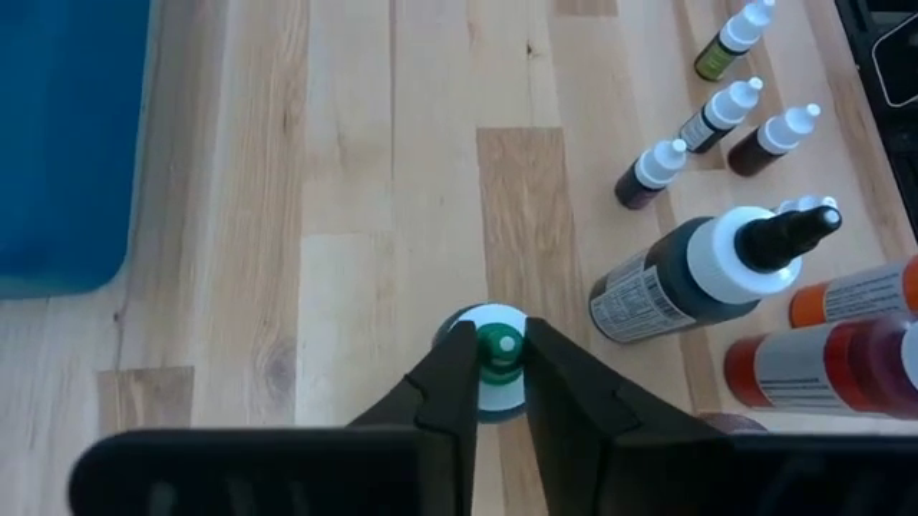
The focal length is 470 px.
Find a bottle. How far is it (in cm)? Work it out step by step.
Pixel: (772, 141)
Edges: (765, 123), (785, 153)
Size in the image = √((785 - 765)² + (153 - 123)²) = 36 px
Actual size ≈ 1.7 cm
Distance from the camera = focal length × actual size / size in the image = 470 × 1.7 / 36 = 22.2 cm
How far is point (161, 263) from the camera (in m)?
0.212
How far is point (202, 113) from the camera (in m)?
0.234
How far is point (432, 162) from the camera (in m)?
0.236
